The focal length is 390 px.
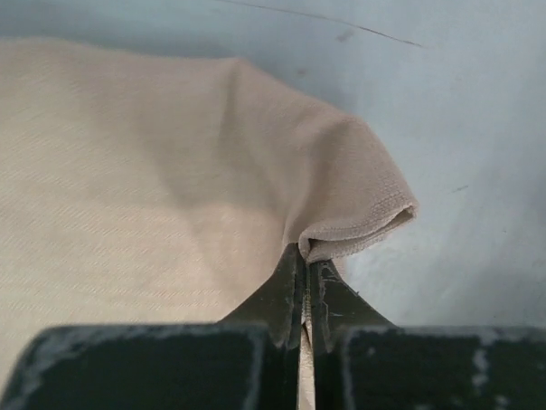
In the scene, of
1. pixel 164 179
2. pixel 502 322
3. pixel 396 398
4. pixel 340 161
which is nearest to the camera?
pixel 396 398

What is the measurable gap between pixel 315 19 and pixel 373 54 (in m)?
0.024

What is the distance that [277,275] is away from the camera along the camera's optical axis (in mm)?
111

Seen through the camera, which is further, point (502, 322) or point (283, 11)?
point (502, 322)

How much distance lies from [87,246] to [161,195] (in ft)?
0.125

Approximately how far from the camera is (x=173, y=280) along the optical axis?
6.88 inches

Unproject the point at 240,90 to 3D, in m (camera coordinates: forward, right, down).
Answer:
(0.135, -0.011, -0.039)

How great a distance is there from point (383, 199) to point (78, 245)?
4.83 inches

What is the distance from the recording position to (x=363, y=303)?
0.291 feet

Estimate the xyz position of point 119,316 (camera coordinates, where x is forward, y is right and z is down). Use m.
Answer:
(0.180, -0.068, 0.050)

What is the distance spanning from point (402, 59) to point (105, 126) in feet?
0.357

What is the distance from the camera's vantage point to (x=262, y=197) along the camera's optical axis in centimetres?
15.5

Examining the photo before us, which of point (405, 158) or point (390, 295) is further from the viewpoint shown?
point (390, 295)

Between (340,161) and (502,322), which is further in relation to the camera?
(502,322)

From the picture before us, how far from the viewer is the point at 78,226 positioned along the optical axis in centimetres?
16.0

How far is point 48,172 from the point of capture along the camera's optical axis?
0.149 m

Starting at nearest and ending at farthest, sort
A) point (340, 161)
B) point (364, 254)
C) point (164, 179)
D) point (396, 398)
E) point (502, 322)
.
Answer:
point (396, 398)
point (340, 161)
point (164, 179)
point (364, 254)
point (502, 322)

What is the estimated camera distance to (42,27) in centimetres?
12.9

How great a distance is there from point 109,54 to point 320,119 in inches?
2.81

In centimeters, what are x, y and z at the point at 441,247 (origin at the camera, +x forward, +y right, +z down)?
(18.0, 8.2, 2.1)

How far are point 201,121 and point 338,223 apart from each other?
0.061 m

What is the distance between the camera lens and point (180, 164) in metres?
0.150

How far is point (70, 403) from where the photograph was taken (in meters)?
0.032
